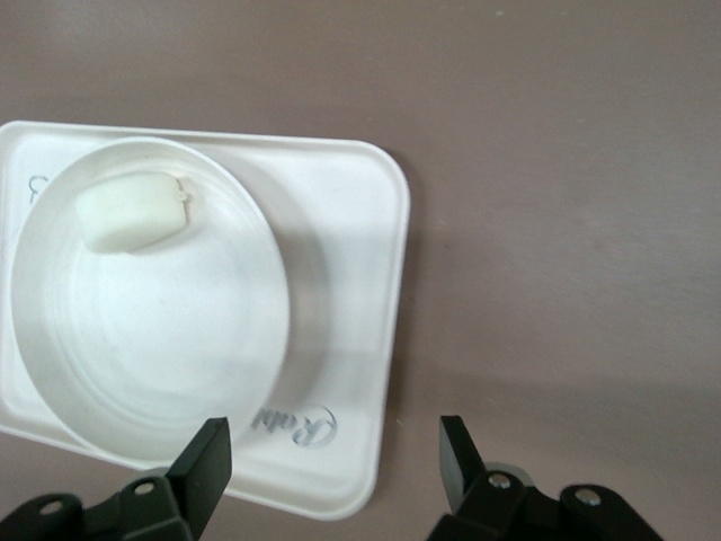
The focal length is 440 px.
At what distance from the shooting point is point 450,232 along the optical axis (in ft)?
0.80

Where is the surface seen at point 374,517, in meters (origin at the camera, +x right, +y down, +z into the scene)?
(0.007, 0.148, 0.261)

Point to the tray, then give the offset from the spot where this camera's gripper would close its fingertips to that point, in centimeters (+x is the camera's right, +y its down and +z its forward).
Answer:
(366, 339), offset (1.3, -2.1, 9.0)

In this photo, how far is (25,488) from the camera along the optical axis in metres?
0.33

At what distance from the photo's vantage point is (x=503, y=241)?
23.8 cm

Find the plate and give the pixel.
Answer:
(148, 339)

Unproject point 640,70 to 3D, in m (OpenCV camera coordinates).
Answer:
(0.140, -0.102, 0.219)

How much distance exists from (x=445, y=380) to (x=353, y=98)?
171 mm

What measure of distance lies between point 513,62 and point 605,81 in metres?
0.05

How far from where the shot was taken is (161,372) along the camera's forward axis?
11.29 inches

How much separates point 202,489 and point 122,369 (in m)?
0.21

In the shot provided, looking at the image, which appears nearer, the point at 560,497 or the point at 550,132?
the point at 560,497

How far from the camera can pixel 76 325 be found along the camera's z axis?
303 millimetres

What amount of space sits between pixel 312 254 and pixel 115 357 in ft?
0.52

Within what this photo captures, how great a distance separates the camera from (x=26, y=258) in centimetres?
29.4

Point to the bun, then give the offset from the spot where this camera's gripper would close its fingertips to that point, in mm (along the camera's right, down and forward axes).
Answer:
[130,213], offset (-122, -93, 83)

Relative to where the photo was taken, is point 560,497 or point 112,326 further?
point 112,326

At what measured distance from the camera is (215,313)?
275 mm

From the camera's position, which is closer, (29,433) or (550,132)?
(550,132)

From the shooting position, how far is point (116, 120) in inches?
11.62
